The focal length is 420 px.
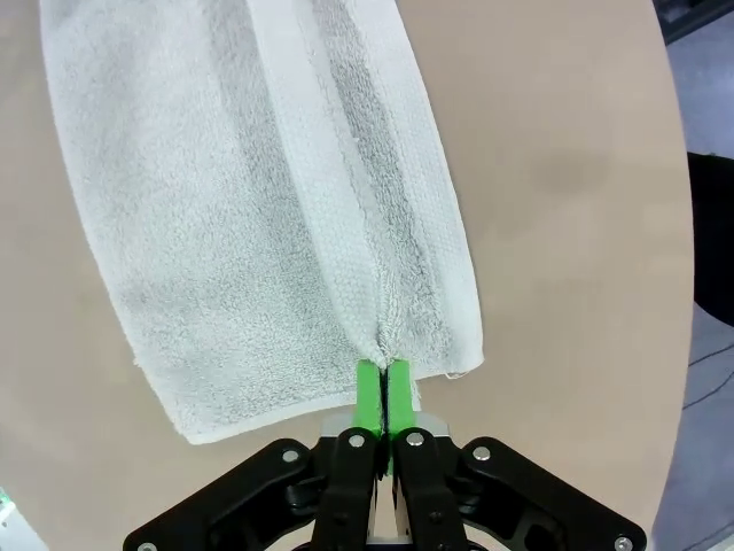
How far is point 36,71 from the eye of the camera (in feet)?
0.51

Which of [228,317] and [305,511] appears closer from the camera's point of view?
[305,511]

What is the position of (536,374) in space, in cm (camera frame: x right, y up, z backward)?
(8.4, -4.6, -19.4)

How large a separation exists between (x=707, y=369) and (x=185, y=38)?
5.558ft

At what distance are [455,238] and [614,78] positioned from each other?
0.356 ft

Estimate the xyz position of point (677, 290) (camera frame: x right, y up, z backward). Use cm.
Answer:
(16.5, -0.4, -18.0)

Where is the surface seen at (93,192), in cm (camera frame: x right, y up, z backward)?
(-13.6, 4.5, -17.2)

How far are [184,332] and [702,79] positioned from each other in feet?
4.65

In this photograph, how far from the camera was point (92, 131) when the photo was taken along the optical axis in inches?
6.41

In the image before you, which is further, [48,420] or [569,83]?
[48,420]

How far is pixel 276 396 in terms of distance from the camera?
19.7 centimetres

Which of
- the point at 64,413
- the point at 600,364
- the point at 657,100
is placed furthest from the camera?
the point at 64,413

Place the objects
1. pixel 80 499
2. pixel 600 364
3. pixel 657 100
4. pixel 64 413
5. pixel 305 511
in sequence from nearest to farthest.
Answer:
1. pixel 305 511
2. pixel 657 100
3. pixel 600 364
4. pixel 64 413
5. pixel 80 499

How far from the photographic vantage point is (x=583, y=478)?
217 mm

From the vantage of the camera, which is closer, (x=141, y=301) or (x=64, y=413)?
(x=141, y=301)

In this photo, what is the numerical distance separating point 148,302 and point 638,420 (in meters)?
0.28

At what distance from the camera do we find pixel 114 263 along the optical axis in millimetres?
181

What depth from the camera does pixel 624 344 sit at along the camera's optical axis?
18.9 cm

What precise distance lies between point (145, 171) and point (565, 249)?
7.73 inches

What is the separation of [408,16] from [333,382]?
0.17 metres

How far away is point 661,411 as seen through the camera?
20.2cm

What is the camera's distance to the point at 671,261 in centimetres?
17.5

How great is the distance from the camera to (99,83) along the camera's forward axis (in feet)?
0.51
